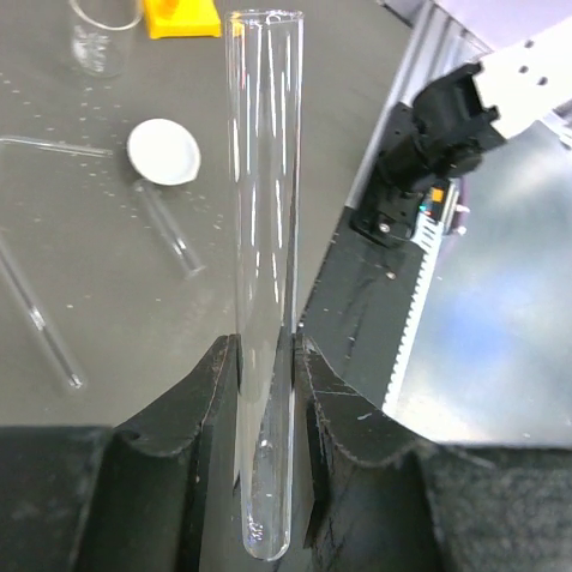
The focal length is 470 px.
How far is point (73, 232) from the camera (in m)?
0.40
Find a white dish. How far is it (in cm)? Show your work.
Pixel: (164, 155)
Edge pixels: (127, 152), (199, 152)
Size in pixels = 199 - 127 = 72 px
True size ≈ 6.6 cm
Distance from the camera = focal length * true size / size in pixels = 470 * 6.6 / 72 = 43.1 cm
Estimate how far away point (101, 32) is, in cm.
39.0
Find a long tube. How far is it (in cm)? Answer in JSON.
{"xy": [263, 38], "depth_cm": 10.3}
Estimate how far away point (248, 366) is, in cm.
13.7
